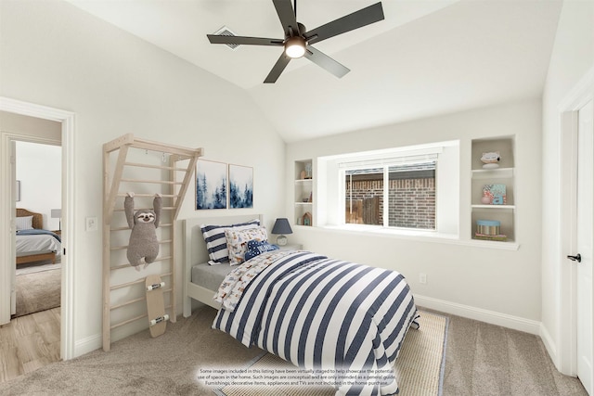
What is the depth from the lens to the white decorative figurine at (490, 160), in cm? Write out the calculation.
Edge pixels: (480, 159), (500, 159)
True size parallel to the image plane ≈ 21.8 cm
Size in the image = 500 − 480 = 20 px
Focal length ≈ 250 px
Distance = focal length × true size / size in the image = 250 × 21.8 / 20 = 272.5 cm
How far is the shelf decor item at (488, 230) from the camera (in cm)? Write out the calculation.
Edge pixels: (474, 234), (507, 237)
True size parallel to the image plane ≈ 36.3 cm
Size in the image = √((507 − 474)² + (237 − 234)²) = 33 px
Distance = focal length × true size / size in the image = 250 × 36.3 / 33 = 275.0 cm
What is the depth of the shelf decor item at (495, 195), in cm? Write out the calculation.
Edge pixels: (482, 194), (506, 194)
True size parallel to the image plane ≈ 27.4 cm
Size in the image = 506 − 482 = 24 px
Distance = focal length × true size / size in the image = 250 × 27.4 / 24 = 285.4 cm
